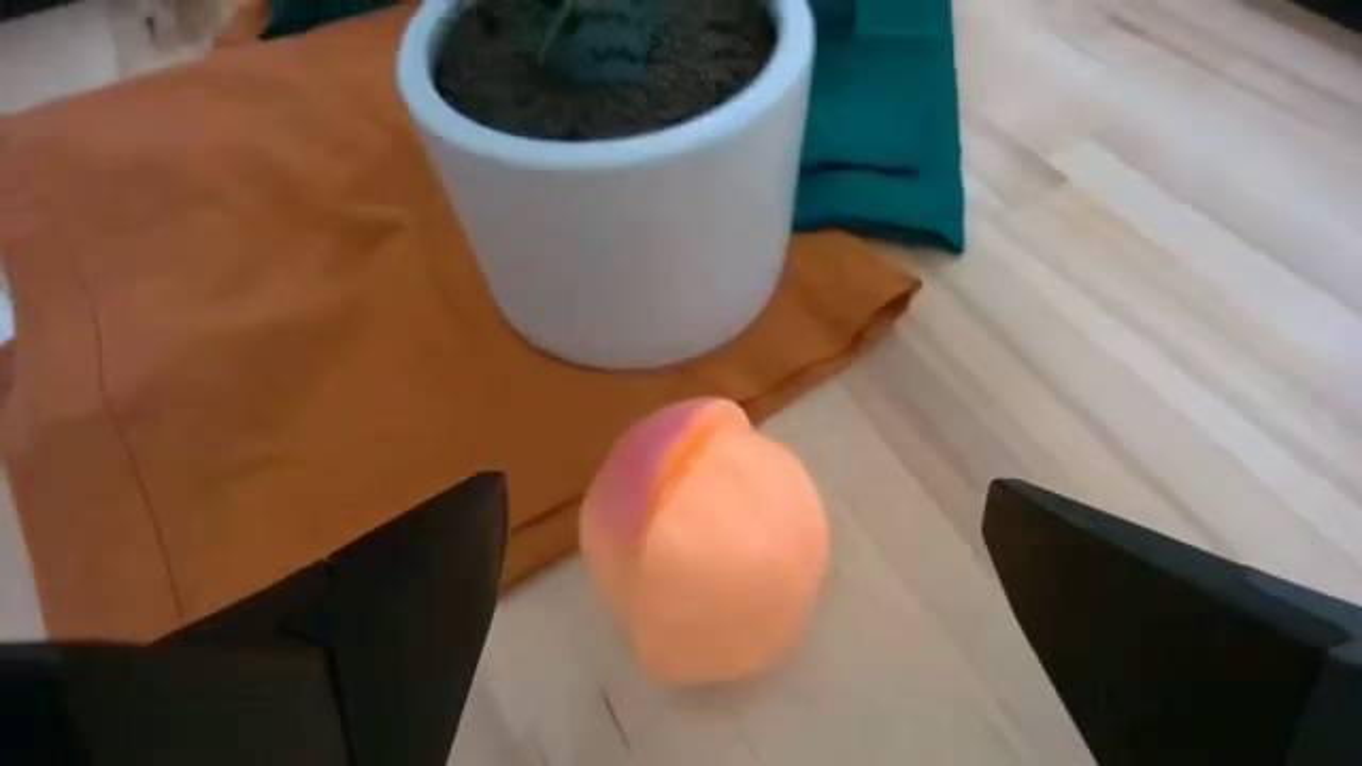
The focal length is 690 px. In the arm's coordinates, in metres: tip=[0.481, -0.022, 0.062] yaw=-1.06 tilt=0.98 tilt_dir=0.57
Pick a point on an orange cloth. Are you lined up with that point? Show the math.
Orange cloth: pixel (213, 384)
Spot straight below the gripper: (741, 543)
Error right in the image ≈ -0.138 m
Error up in the image ≈ 0.058 m
Image right, in the arm's axes = (cos(yaw), sin(yaw)) = (cos(-1.06), sin(-1.06)) = (0.489, -0.872)
Image up, in the arm's axes = (-sin(yaw), cos(yaw)) = (0.872, 0.489)
Move = error right × image right + error up × image up = -0.138 × (0.489, -0.872) + 0.058 × (0.872, 0.489) = (-0.017, 0.149) m
New position = tip + move = (0.481, -0.022) + (-0.017, 0.149) = (0.464, 0.127) m
Distance to move = √((-0.017)² + 0.149²) = 0.150 m
Lined up (within 0.02 m)? 0.150 ≥ 0.02, so no
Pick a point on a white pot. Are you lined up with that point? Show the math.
White pot: pixel (611, 192)
Spot straight below the gripper: (741, 543)
Error right in the image ≈ -0.023 m
Error up in the image ≈ 0.066 m
Image right, in the arm's axes = (cos(yaw), sin(yaw)) = (cos(-1.06), sin(-1.06)) = (0.489, -0.872)
Image up, in the arm's axes = (-sin(yaw), cos(yaw)) = (0.872, 0.489)
Move = error right × image right + error up × image up = -0.023 × (0.489, -0.872) + 0.066 × (0.872, 0.489) = (0.046, 0.052) m
New position = tip + move = (0.481, -0.022) + (0.046, 0.052) = (0.527, 0.030) m
Distance to move = √(0.046² + 0.052²) = 0.069 m
Lined up (within 0.02 m)? 0.069 ≥ 0.02, so no
